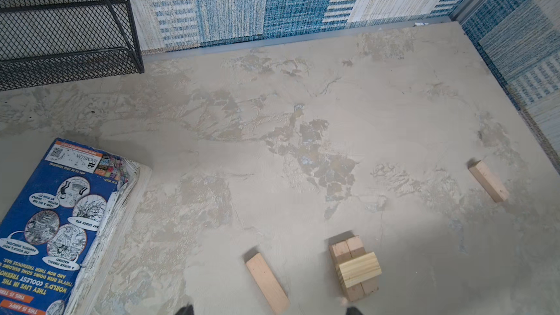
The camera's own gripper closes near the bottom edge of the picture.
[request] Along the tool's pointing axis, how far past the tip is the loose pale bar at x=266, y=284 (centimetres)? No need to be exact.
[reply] 14 centimetres
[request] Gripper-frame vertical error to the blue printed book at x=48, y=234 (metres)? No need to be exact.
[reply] Down: 0.09 metres
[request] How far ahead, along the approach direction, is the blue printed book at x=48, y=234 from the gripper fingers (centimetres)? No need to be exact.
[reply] 14 centimetres
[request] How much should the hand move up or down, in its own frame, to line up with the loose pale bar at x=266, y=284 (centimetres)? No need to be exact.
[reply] Down: 17 centimetres
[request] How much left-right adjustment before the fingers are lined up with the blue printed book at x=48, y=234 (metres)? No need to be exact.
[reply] Left: 0.26 metres
